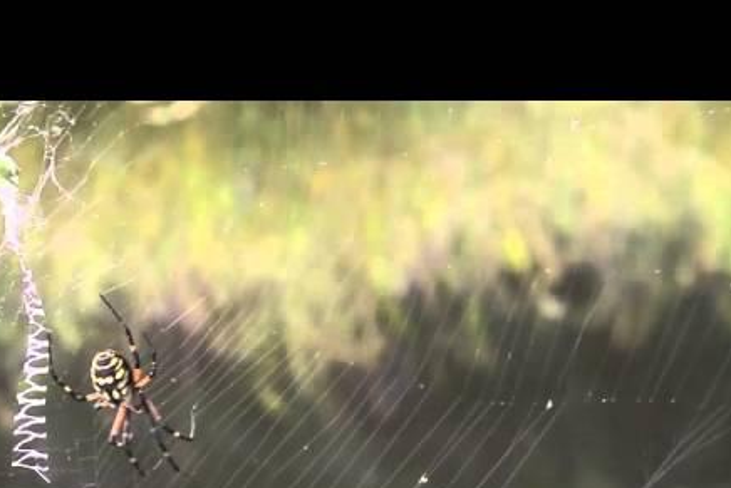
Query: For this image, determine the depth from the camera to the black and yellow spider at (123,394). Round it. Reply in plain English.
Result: Maybe 0.45 m.
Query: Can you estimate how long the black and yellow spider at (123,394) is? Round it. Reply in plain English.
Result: Maybe 0.06 m.
